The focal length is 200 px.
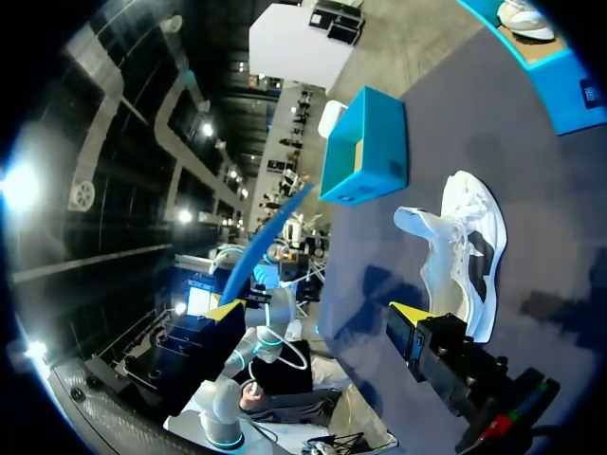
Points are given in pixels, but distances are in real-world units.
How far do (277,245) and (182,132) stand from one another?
5.056 meters

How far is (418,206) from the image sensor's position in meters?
0.429

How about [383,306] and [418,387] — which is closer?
[418,387]

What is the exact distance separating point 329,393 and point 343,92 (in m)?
5.620

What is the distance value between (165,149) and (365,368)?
21.281ft

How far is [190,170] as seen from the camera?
5.598 m

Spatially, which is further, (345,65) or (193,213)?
(193,213)

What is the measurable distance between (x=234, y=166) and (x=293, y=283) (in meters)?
5.768

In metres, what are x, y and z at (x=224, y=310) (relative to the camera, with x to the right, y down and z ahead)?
(-0.051, 0.043, 0.097)

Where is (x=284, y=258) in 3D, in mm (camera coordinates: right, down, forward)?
(-515, 397, 3103)

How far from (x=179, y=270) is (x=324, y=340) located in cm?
665.6

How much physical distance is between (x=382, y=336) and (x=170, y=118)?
21.745 ft

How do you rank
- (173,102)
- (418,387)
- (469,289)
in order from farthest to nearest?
(173,102) > (418,387) > (469,289)

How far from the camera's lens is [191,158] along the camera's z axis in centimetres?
548.9

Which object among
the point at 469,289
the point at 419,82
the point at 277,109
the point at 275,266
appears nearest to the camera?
the point at 469,289

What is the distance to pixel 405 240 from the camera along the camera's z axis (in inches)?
18.25

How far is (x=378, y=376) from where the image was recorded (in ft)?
1.400

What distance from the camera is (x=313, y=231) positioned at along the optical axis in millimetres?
3844

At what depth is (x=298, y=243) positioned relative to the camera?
3.201 metres

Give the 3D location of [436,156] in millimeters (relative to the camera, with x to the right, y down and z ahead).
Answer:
(272, -173, 371)

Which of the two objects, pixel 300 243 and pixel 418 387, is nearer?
pixel 418 387

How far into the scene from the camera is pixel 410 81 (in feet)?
4.947

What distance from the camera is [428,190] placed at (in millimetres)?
399
